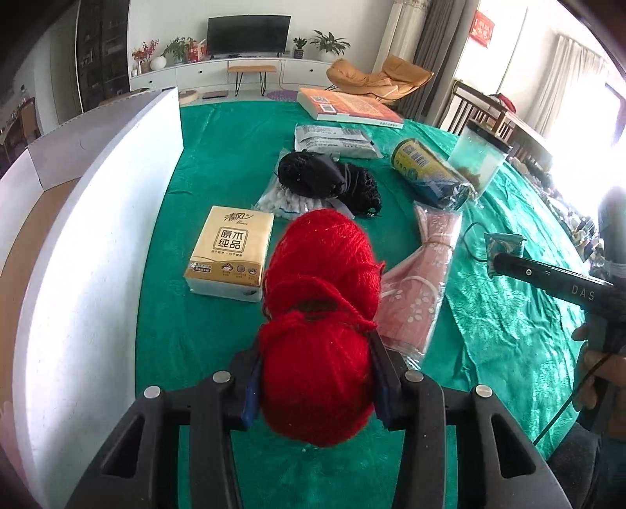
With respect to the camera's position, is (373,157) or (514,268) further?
(373,157)

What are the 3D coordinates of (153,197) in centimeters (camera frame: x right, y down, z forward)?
(-15.8, -6.9, 18.8)

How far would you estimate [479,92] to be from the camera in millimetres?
1365

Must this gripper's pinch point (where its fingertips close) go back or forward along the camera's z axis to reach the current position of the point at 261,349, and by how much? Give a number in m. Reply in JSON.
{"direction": "back", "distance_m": 0.039}

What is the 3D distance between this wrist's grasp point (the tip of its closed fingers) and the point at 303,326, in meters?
0.04

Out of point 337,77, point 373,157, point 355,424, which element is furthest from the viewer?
point 337,77

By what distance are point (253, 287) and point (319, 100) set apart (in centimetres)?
43.5

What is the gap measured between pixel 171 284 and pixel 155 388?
122 millimetres

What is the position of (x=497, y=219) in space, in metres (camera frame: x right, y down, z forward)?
(0.302, -0.083, 0.313)

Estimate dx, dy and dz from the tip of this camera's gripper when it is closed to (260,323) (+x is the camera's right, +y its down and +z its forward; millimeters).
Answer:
(-39, 3, 32)

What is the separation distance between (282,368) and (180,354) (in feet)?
0.33

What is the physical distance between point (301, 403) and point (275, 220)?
0.17m

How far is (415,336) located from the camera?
0.14 metres

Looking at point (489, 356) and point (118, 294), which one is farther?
point (489, 356)

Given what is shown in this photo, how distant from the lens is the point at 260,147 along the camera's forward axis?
0.974ft

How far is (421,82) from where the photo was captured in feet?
4.88

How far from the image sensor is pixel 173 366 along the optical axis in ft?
0.43

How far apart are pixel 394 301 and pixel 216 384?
0.13 metres

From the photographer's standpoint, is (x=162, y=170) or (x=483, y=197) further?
(x=483, y=197)

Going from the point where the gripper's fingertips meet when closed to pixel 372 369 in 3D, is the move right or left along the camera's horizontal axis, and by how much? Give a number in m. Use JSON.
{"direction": "right", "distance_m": 0.022}

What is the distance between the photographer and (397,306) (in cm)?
15.6

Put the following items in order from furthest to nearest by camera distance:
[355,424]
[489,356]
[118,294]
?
1. [489,356]
2. [118,294]
3. [355,424]

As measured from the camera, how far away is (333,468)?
112 millimetres

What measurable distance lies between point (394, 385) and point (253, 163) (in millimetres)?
283

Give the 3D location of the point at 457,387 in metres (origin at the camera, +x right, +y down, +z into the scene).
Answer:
(0.113, 0.096, 0.153)

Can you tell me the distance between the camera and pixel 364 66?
2008mm

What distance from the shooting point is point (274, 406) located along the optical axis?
3.08 inches
